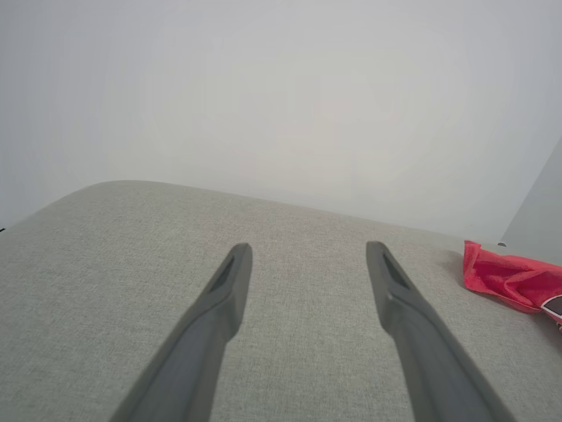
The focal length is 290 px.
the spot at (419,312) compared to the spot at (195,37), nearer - The spot at (419,312).
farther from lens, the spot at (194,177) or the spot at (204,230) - The spot at (194,177).
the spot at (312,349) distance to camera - 24.5 centimetres.
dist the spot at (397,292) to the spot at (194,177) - 67.5 centimetres.
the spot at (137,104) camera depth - 63.2 centimetres.
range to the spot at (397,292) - 7.8 centimetres.
